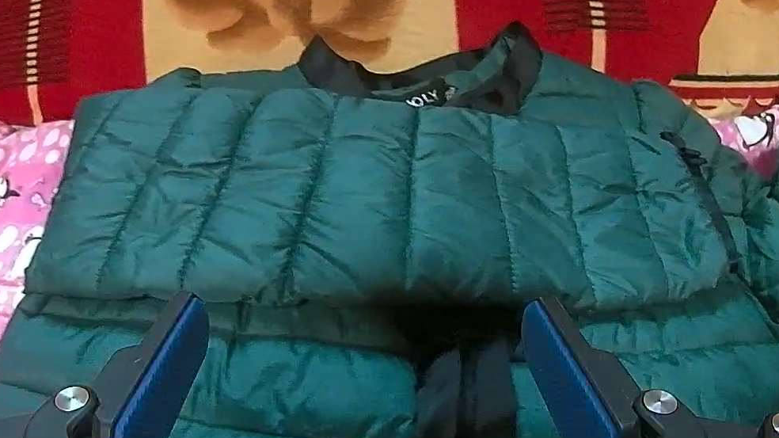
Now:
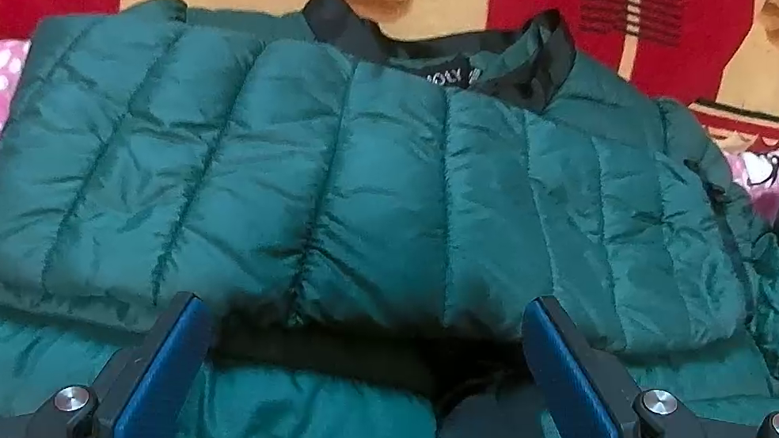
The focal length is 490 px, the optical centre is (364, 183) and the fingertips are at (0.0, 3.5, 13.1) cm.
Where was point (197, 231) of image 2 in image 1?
[211, 240]
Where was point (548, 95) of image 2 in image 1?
[519, 98]
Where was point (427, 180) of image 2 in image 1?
[393, 180]
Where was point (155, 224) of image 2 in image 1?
[180, 238]
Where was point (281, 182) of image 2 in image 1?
[275, 197]
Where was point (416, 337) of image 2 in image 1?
[389, 304]
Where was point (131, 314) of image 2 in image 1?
[167, 309]
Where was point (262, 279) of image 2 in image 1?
[260, 268]
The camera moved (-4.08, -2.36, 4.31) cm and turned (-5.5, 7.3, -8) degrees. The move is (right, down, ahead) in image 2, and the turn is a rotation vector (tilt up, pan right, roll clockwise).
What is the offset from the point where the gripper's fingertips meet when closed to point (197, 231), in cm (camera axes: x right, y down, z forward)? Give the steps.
Match in image 1: (211, 240)
Lens distortion: small
Without the rotation = (211, 240) rotated by (5.5, -7.3, 8) degrees = (137, 167)
Shift in y = 167 - 231 = -64 px
Pixels from centre = 167 - 183 = -16 px
Depth = (focal length * move down - pixels from centre * move ahead) / shift = (490 * (-2.36) - (-16) * 4.31) / (-64) = (-1156.4 - (-68.96)) / (-64) = -1087.44 / (-64) = 17.0 cm
Right of the camera ~ -6.1 cm
Down from the camera ~ 1.8 cm
Offset = (right, down, depth) - fingertips = (-6.1, 1.8, 17.0) - (0.0, 3.5, 13.1) = (-6.1, -1.7, 3.9) cm
Between the fingers? no
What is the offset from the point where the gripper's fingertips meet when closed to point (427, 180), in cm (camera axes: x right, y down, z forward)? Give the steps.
Match in image 1: (393, 180)
Lens distortion: small
Without the rotation = (393, 180) rotated by (5.5, -7.3, 8) degrees = (334, 133)
Shift in x = 334 - 427 = -93 px
Pixels from centre = 334 - 364 = -30 px
Depth = (focal length * move right - pixels from centre * move ahead) / shift = (490 * (-4.08) - (-30) * 4.31) / (-93) = (-1999.2 - (-129.3)) / (-93) = -1869.9 / (-93) = 20.1 cm
Right of the camera = (x - centre x) * depth / focal length = (427 - 364) * 20.1 / 490 = 2.6 cm
Down from the camera = (y - centre y) * depth / focal length = (180 - 183) * 20.1 / 490 = -0.1 cm
Offset = (right, down, depth) - fingertips = (2.6, -0.1, 20.1) - (0.0, 3.5, 13.1) = (2.6, -3.6, 7.0) cm
Between the fingers? no
